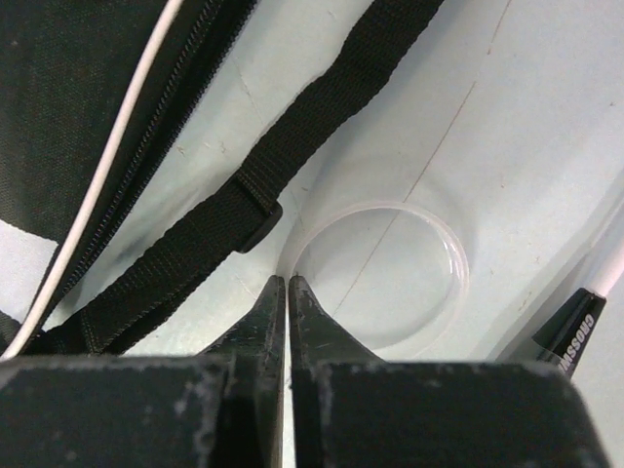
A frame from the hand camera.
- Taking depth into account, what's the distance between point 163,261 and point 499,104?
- approx. 4.7 inches
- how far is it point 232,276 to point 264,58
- approx. 2.8 inches
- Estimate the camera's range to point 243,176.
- approx. 5.1 inches
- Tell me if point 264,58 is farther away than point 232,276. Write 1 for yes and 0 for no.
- 0
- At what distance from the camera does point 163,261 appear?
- approx. 5.0 inches
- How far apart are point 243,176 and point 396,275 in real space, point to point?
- approx. 2.6 inches
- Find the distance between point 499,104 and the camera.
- approx. 5.5 inches
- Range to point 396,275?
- approx. 6.2 inches
